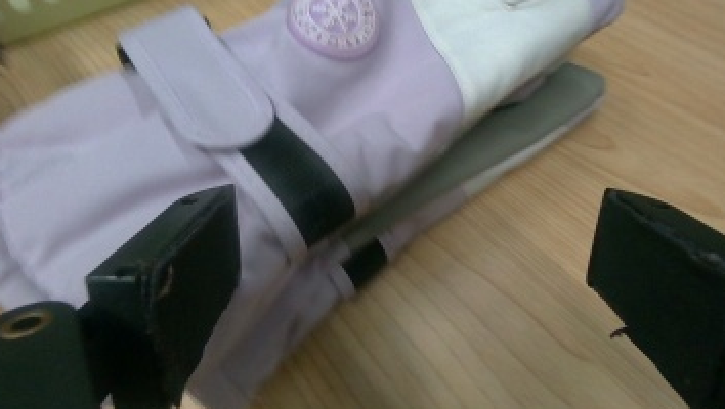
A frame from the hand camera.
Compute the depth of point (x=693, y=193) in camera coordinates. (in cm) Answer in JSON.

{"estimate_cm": 18.8}

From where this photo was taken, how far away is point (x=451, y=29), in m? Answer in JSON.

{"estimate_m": 0.147}

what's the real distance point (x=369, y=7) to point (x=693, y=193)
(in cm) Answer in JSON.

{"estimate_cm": 15.9}

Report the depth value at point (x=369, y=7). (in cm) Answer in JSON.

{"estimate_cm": 14.3}

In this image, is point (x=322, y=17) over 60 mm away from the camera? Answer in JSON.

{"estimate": true}

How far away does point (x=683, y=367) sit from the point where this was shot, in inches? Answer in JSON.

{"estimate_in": 2.7}

